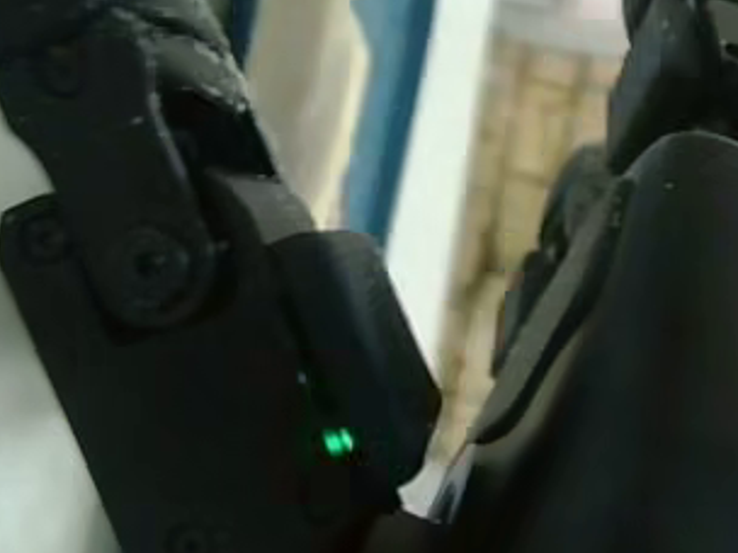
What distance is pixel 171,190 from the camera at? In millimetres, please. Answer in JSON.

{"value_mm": 73}

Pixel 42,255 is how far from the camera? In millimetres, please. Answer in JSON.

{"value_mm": 77}

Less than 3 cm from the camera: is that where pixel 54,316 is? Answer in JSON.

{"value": false}

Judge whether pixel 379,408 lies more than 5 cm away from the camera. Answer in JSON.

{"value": true}

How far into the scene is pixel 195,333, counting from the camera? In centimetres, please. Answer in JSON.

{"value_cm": 7.4}

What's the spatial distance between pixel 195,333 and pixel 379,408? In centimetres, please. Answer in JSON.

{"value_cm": 2.0}

